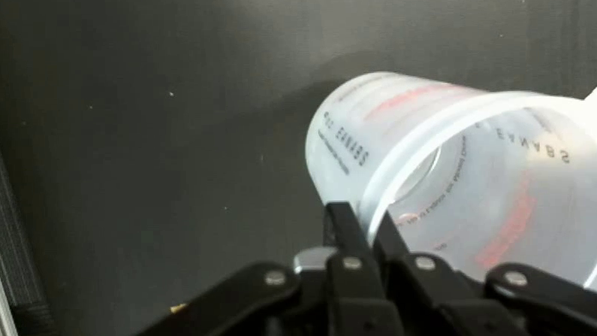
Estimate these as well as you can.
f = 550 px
Q: At which pixel can you see the cup, and how far away, in millimetres?
A: column 520, row 207, 222mm
Q: I want to know how far point column 561, row 70 is from point column 10, row 210. Measure in millimetres.
A: Around 300mm, point to point.
Q: What's the range from the camera to point column 345, row 326 in millimetres?
A: About 97mm.
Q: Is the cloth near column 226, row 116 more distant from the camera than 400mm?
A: The camera can't see the cloth from here.
